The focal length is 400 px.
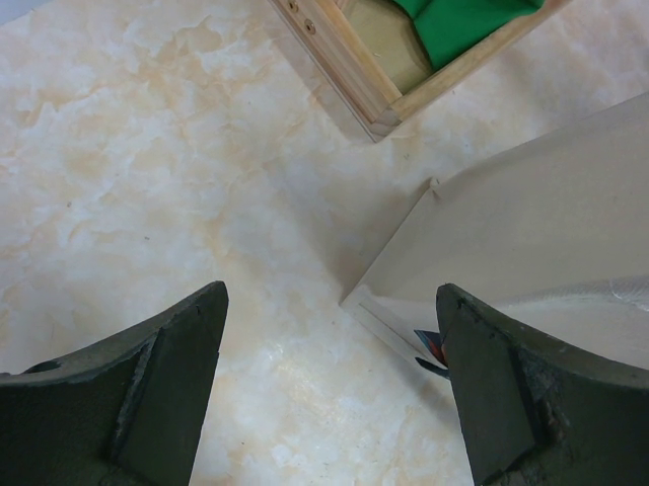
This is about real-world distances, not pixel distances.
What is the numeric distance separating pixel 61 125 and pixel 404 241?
279 millimetres

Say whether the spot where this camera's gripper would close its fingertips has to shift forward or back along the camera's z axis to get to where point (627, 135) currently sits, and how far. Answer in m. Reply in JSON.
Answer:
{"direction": "forward", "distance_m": 0.045}

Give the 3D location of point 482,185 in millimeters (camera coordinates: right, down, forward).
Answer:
(110, -42, 284)

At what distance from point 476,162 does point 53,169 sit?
1.175 feet

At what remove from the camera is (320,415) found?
317mm

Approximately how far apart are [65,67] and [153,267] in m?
0.17

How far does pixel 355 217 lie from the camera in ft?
1.13

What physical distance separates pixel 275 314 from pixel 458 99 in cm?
27.0

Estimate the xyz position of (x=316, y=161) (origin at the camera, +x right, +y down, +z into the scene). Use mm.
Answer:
(-11, -70, 340)

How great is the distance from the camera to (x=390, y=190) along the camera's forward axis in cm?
35.5

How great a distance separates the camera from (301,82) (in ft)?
1.13

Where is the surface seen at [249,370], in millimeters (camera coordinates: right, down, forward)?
(-62, 98, 306)

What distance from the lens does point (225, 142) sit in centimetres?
32.1

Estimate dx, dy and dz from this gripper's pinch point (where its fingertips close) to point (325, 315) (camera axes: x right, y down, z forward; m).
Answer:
(-0.005, 0.040, 0.178)

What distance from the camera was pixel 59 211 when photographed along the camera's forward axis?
0.28m

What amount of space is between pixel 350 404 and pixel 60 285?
0.24 metres

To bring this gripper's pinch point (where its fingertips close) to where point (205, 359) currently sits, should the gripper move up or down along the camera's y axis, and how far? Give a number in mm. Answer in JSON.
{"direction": "down", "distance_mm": 18}

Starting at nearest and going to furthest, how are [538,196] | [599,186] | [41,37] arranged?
[599,186]
[538,196]
[41,37]

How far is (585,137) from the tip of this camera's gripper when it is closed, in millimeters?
178

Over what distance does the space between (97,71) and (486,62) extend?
330 mm

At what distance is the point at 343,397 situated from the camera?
1.060ft

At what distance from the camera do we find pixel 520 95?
407mm

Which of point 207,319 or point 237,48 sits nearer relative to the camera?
point 207,319

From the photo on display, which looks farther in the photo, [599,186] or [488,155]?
[488,155]

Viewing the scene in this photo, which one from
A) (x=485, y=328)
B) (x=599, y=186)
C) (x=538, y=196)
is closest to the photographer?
(x=485, y=328)

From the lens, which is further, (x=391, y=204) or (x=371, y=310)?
(x=391, y=204)

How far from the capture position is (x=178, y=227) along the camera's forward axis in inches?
11.98
